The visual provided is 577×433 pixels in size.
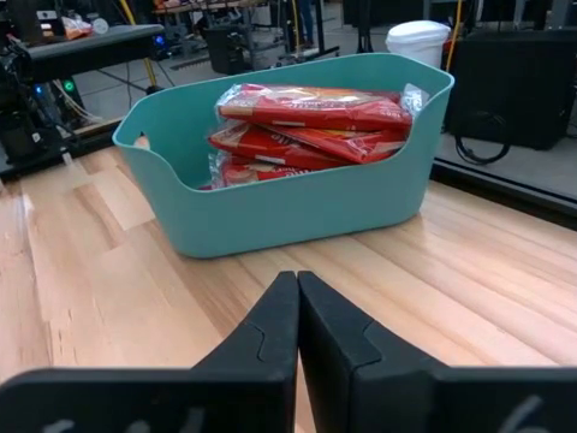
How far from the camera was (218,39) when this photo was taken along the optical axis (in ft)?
13.543

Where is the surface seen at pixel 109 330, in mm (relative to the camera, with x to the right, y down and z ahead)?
(-140, 89, 295)

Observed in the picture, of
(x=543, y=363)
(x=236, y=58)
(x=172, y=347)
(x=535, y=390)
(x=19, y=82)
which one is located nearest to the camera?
(x=535, y=390)

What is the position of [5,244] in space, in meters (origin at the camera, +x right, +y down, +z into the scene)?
(-0.331, 0.033, 0.431)

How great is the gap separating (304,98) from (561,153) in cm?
237.2

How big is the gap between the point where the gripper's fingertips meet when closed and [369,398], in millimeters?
55

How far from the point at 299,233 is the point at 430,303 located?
0.410ft

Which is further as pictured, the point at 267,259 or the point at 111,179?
the point at 111,179

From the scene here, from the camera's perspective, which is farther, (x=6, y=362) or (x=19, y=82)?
(x=19, y=82)

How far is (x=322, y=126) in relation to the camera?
1.081 ft

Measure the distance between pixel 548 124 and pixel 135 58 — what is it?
2093 millimetres

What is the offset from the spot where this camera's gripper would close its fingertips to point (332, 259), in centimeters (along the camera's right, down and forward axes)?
(3.4, 1.8, 23.0)

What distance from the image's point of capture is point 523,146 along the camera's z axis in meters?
2.215

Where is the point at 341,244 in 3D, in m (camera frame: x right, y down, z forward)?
(0.048, 0.025, 0.357)

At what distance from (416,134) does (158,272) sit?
25.1 cm

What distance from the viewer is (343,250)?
34.8 centimetres

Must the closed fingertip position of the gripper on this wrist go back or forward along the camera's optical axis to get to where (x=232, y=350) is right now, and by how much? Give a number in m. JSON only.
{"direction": "back", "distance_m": 0.047}

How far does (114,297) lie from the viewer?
32.8 cm

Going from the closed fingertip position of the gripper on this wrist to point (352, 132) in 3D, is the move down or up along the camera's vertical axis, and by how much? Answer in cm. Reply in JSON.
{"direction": "up", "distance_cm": 8.8}

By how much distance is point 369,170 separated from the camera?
0.321 meters

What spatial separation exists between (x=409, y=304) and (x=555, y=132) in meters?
2.328

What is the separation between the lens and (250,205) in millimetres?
327

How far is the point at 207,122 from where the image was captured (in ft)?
1.499

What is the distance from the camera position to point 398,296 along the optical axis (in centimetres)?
29.4

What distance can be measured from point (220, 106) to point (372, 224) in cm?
17.5

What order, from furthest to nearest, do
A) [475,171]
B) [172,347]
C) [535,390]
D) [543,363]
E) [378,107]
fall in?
[475,171]
[378,107]
[172,347]
[543,363]
[535,390]

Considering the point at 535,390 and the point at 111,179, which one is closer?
the point at 535,390
